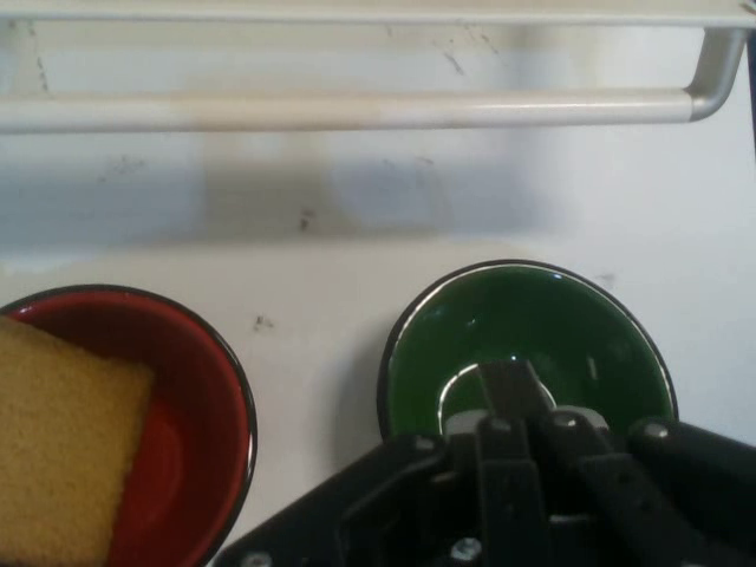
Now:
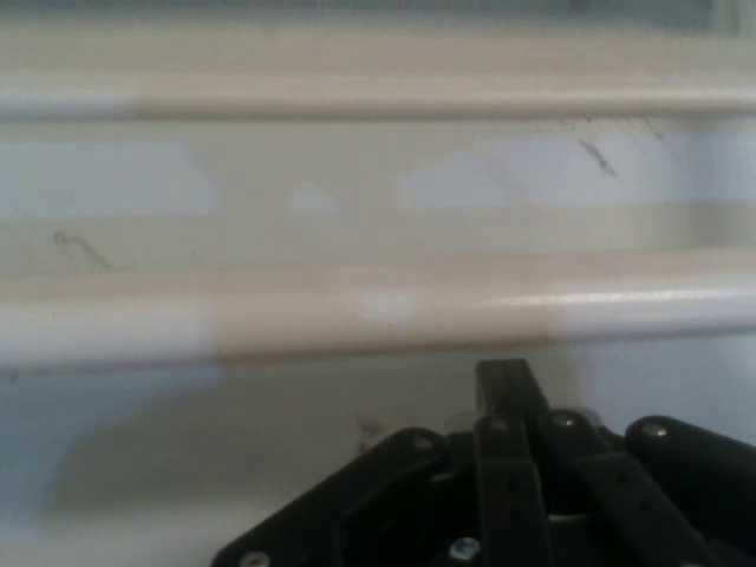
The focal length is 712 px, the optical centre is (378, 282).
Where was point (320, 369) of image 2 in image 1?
[279, 183]
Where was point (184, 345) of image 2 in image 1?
[214, 121]
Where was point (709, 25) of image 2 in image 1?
out of view
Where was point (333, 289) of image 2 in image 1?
[276, 100]
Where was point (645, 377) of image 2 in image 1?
[467, 191]
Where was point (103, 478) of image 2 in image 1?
[159, 234]
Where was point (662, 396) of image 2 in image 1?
[475, 201]
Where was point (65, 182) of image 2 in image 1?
[122, 73]
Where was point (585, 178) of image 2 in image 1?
[445, 77]
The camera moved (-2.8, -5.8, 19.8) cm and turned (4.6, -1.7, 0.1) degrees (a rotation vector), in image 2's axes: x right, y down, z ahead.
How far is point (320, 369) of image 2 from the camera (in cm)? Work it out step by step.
Match in image 1: (279, 183)
Lens distortion: small
With the camera's turn undone = (279, 183) rotated by (-4.6, 1.7, -0.1) degrees = (301, 241)
Disparity in y = 241 - 369 = -128 px
Pixels from centre = 241 - 282 = -41 px
Depth = (focal length * move down - pixels from centre * move ahead) / disparity = (712 * (-5.8) - (-41) * 19.8) / (-128) = (-4129.6 - (-811.8)) / (-128) = -3317.8 / (-128) = 25.9 cm
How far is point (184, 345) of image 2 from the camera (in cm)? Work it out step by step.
Match in image 1: (214, 121)
Lens distortion: small
With the camera's turn undone = (214, 121) rotated by (-4.6, 1.7, -0.1) degrees = (238, 181)
Disparity in y = 181 - 345 = -164 px
Pixels from centre = 181 - 282 = -101 px
Depth = (focal length * move down - pixels from centre * move ahead) / disparity = (712 * (-5.8) - (-101) * 19.8) / (-164) = (-4129.6 - (-1999.8)) / (-164) = -2129.8 / (-164) = 13.0 cm
